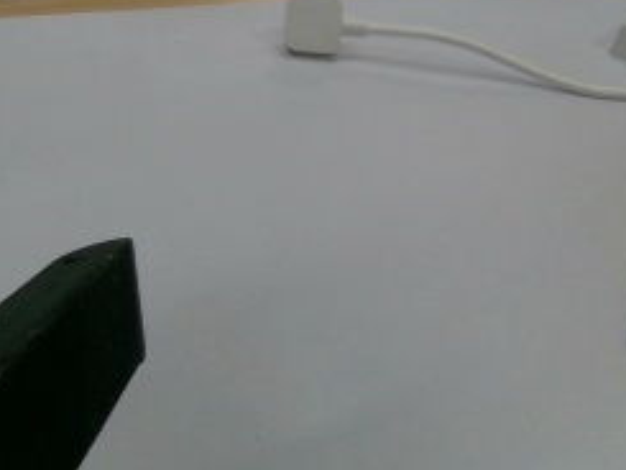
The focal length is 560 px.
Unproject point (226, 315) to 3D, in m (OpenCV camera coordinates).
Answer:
(-0.031, 0.029, 0.201)

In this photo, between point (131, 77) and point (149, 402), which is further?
point (131, 77)

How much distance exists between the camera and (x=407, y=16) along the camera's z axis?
438 millimetres

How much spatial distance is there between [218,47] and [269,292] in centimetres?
21.8

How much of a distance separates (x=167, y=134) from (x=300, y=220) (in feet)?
0.304

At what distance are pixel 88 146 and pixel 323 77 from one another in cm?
14.9

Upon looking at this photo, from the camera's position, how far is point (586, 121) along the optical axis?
1.103ft

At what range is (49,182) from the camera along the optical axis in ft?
0.818

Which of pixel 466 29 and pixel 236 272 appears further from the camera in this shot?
pixel 466 29

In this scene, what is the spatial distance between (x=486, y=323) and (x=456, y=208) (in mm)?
69

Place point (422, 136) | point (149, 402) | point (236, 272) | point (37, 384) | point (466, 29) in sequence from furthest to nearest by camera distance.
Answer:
1. point (466, 29)
2. point (422, 136)
3. point (236, 272)
4. point (149, 402)
5. point (37, 384)

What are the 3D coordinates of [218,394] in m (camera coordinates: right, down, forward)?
(-0.030, 0.051, 0.178)

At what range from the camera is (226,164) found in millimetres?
270

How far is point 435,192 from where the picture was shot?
268mm

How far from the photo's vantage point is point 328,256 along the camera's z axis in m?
0.229

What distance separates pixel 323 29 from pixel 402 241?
18.1 centimetres

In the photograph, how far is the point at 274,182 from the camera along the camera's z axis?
0.263 m

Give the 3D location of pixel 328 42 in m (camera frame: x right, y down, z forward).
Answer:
(0.010, -0.125, 0.358)

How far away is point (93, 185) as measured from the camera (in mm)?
251

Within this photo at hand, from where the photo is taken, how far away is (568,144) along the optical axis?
313mm

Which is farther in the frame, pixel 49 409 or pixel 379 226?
pixel 379 226

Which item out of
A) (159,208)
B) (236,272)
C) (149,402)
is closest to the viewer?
(149,402)

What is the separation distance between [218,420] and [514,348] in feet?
0.353
